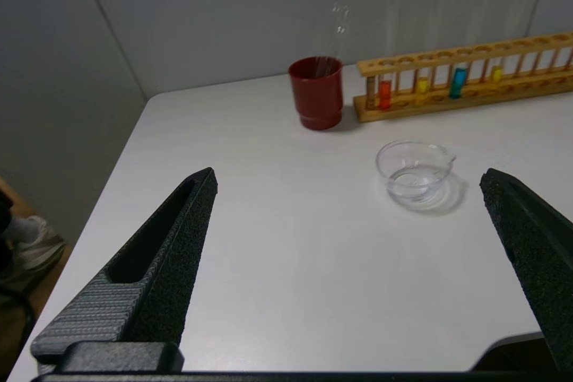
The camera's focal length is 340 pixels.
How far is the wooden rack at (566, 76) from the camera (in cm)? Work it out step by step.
Physical size ≈ 9.2 cm
Opposite edges: (491, 43), (499, 101)
Apparent size = √((499 − 491)² + (101 − 43)²) = 59 px
Distance = focal length × physical size / apparent size = 340 × 9.2 / 59 = 53.0 cm
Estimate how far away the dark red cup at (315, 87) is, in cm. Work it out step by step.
Physical size ≈ 11.2 cm
Opposite edges: (315, 56), (316, 129)
Apparent size = √((316 − 315)² + (129 − 56)²) = 73 px
Distance = focal length × physical size / apparent size = 340 × 11.2 / 73 = 52.2 cm
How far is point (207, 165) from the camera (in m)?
0.500
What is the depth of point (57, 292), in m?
0.371
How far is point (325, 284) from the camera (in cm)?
34.5
